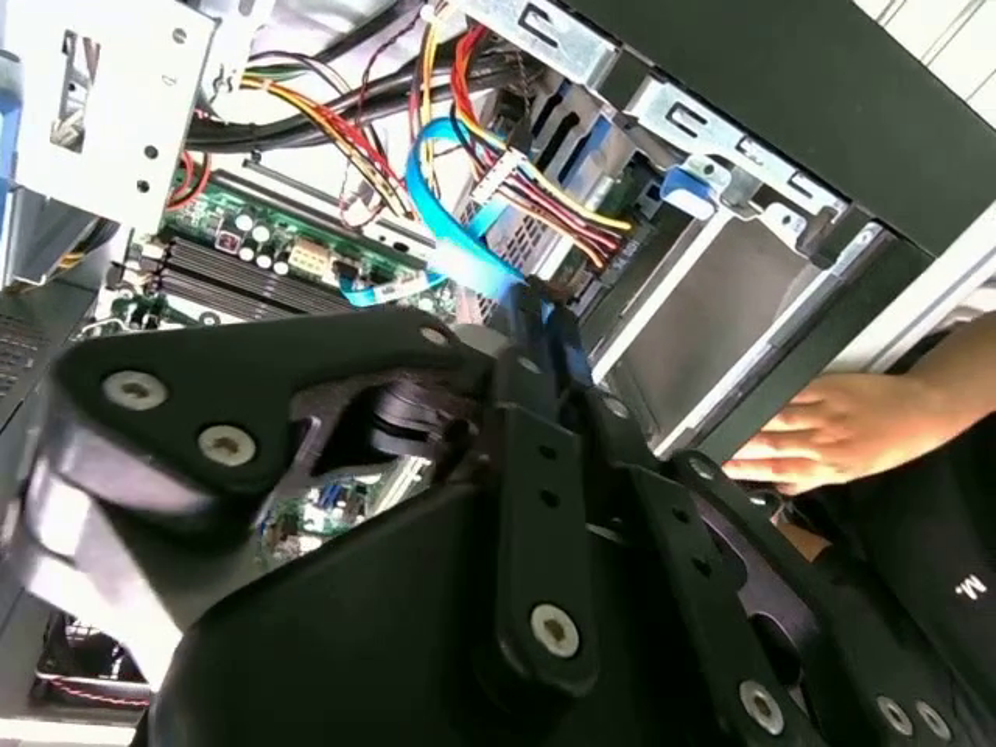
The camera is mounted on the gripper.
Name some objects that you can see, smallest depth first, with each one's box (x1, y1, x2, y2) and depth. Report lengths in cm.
- silver metal bracket: [2, 0, 215, 230]; 14.6 cm
- silver metal bracket: [453, 0, 619, 89]; 14.7 cm
- silver metal bracket: [626, 78, 847, 215]; 16.3 cm
- white cable connector: [470, 148, 524, 205]; 17.2 cm
- multicolored wire bundle: [451, 26, 632, 268]; 19.7 cm
- silver metal bracket: [188, 0, 275, 107]; 22.9 cm
- multicolored wire bundle: [243, 75, 414, 216]; 24.4 cm
- black cable: [187, 56, 518, 153]; 24.9 cm
- black cable: [316, 0, 423, 62]; 28.7 cm
- green circuit board: [165, 182, 425, 283]; 31.6 cm

